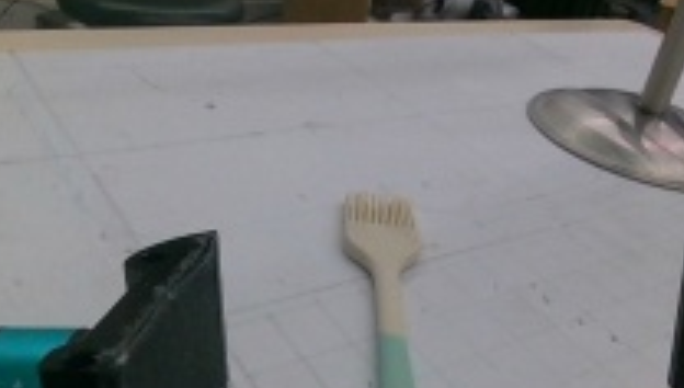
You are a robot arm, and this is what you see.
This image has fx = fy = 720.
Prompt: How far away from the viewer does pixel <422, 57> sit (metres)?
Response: 0.53

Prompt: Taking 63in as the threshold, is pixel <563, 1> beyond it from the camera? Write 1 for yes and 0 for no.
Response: 1

